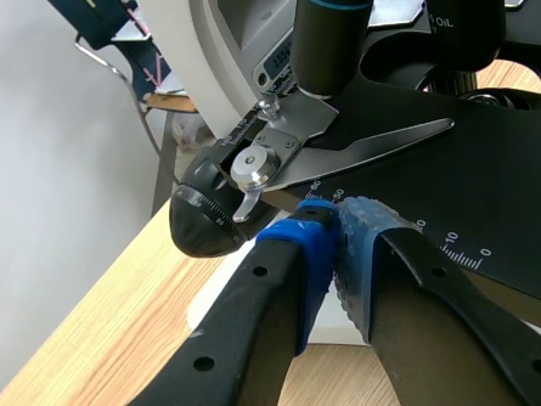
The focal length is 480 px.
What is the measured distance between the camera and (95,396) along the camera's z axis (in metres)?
0.387

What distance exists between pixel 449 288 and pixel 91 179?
138.2 cm

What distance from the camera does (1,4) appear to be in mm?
1165

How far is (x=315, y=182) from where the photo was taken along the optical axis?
0.526 feet

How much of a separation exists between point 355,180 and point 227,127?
0.324ft

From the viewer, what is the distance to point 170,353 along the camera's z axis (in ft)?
1.246

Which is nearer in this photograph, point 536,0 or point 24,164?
point 536,0

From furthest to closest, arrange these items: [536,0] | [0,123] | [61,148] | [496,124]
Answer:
[61,148] → [0,123] → [536,0] → [496,124]

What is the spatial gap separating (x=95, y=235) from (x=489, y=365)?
1393 millimetres

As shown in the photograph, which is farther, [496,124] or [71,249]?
[71,249]

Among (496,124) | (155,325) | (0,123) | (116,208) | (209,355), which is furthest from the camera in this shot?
(116,208)

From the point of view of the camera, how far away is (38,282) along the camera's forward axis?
3.974 ft

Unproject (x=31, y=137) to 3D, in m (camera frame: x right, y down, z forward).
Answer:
(-0.592, -0.160, 1.216)

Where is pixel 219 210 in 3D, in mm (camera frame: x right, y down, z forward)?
(-26, 4, 245)

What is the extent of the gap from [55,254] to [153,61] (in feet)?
1.825

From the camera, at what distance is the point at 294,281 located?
9.9cm

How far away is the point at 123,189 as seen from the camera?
4.755ft

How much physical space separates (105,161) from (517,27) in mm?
1360

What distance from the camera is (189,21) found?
18.7 cm

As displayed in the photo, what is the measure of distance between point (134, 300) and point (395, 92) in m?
0.338

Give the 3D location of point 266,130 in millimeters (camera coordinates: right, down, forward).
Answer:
(-1, -27, 182)

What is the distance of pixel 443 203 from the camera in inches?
5.27

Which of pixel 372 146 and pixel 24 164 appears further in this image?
pixel 24 164
